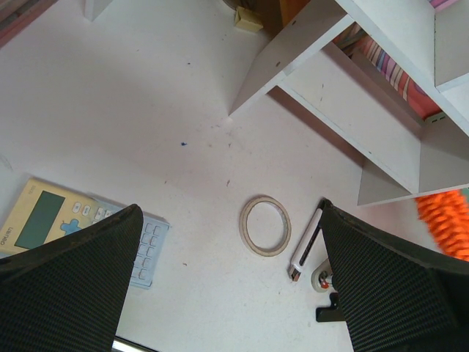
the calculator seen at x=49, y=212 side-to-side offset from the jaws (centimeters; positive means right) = -19.4
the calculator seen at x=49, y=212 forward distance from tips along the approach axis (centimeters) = 8.2
